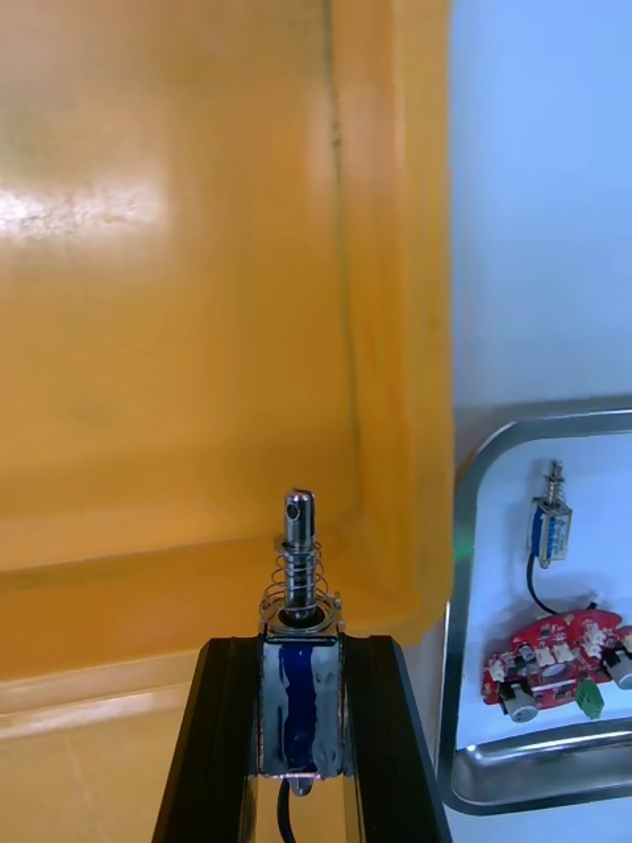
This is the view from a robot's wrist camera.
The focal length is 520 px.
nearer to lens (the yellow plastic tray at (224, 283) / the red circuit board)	The yellow plastic tray
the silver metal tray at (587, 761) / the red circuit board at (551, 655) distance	9.8 cm
